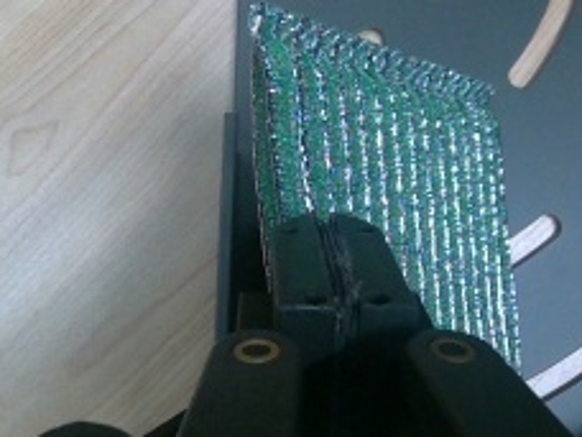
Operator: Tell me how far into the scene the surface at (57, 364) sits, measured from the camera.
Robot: I'd say 0.160 metres.
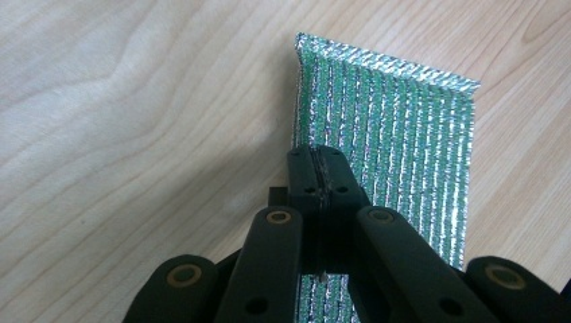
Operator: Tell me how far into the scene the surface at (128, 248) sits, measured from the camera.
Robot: I'd say 0.111 metres.
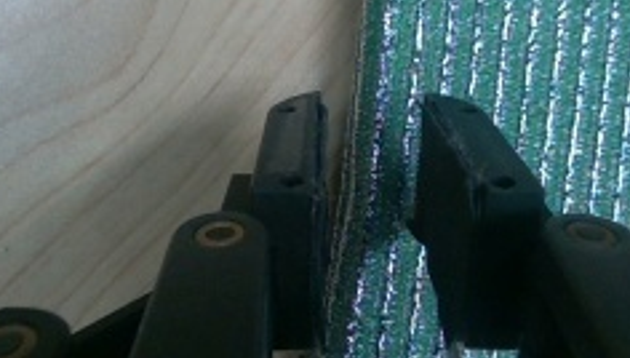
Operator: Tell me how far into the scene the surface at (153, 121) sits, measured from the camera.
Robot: I'd say 0.119 metres.
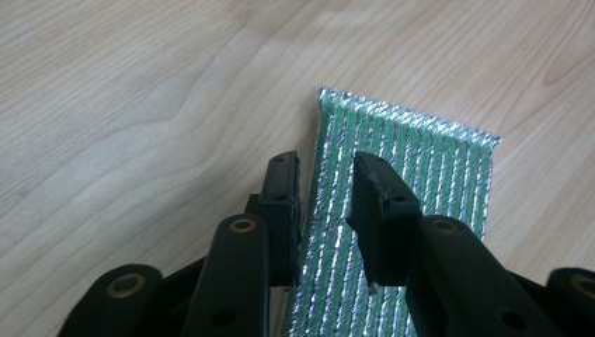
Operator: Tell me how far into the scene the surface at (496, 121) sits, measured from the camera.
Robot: I'd say 0.166 metres.
